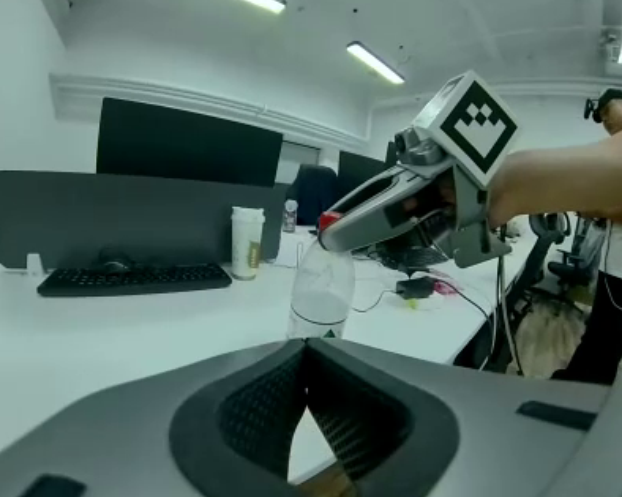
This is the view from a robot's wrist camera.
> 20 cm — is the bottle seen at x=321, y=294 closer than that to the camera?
No
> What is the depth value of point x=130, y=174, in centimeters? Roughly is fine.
56 cm or so.
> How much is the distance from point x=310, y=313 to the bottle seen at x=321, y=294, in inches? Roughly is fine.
I get 1 in.
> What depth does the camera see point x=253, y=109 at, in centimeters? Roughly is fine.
Looks like 296 cm.
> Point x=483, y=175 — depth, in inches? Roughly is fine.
Around 6 in.
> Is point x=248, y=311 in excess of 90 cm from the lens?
No
